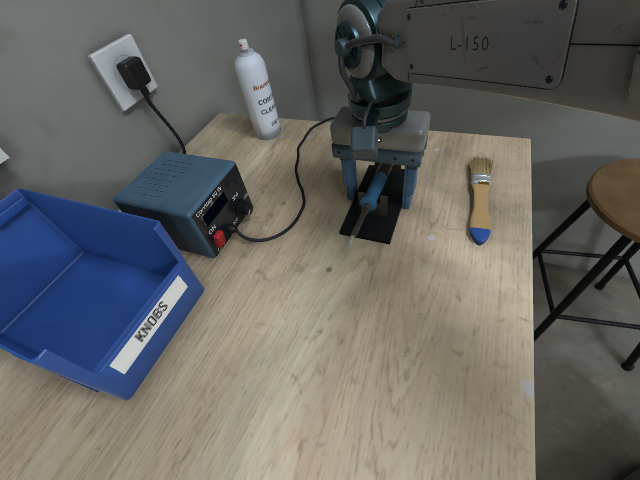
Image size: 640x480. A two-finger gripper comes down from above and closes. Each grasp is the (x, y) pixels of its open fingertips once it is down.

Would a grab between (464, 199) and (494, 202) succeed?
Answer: Yes

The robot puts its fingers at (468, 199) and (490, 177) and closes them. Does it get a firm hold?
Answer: No

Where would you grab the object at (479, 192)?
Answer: [[462, 196], [497, 200]]

